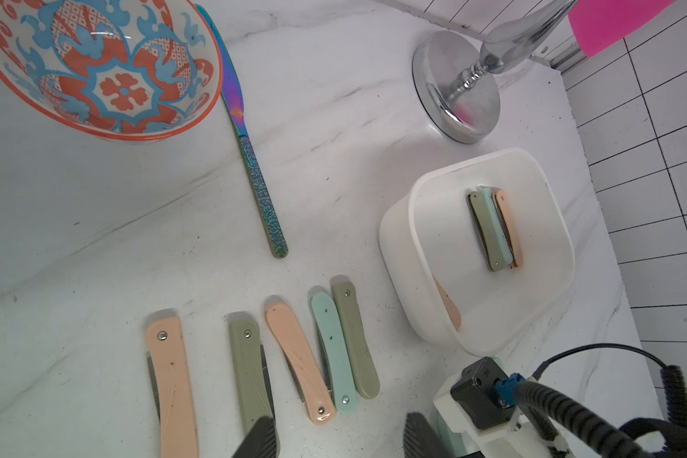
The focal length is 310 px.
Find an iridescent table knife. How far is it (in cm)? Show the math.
Pixel: (233, 98)
Edges: (209, 16), (280, 257)
Size in pixels = √((280 − 209)² + (257 − 16)²) = 251 px
Actual size ≈ 21.6 cm
Distance from the camera = focal length × actual size ÷ size in pixels = 310 × 21.6 ÷ 251 = 26.7 cm
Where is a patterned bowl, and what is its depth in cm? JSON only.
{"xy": [91, 47], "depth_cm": 21.6}
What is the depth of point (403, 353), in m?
0.305
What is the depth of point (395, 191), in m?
0.345
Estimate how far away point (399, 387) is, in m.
0.295
